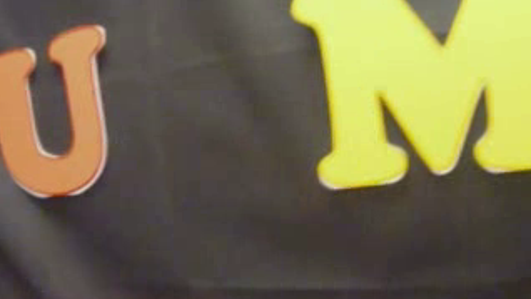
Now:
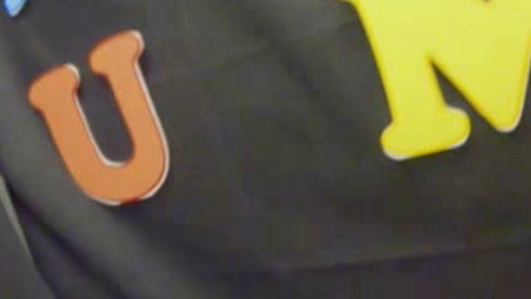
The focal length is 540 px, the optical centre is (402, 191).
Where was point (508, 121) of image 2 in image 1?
[444, 164]
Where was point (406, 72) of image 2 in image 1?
[354, 104]
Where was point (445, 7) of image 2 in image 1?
[401, 46]
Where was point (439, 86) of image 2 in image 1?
[384, 121]
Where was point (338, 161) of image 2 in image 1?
[272, 183]
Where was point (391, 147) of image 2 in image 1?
[327, 176]
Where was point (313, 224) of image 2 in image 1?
[243, 242]
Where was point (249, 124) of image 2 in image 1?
[204, 140]
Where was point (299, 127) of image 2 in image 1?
[249, 150]
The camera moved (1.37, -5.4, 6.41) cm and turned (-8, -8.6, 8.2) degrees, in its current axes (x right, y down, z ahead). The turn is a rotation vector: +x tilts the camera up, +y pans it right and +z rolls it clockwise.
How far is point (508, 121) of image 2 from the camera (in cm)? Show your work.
Match in image 1: (444, 164)
Lens distortion: too large to triangulate
Depth ~ 63.3 cm
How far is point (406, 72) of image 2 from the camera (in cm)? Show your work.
Match in image 1: (354, 104)
Lens distortion: too large to triangulate
Depth ~ 63.7 cm
